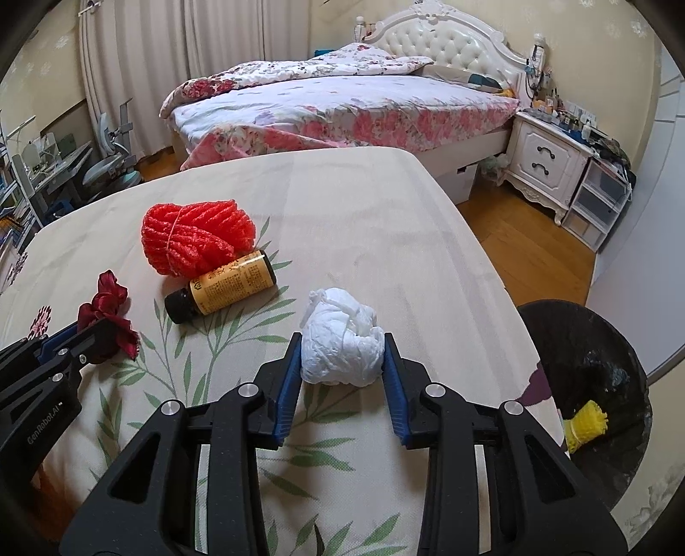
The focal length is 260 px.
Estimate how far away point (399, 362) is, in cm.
9.5
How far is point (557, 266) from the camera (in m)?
1.035
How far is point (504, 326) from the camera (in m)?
0.139
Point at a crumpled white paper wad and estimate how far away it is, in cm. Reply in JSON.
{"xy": [341, 342], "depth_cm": 10.0}
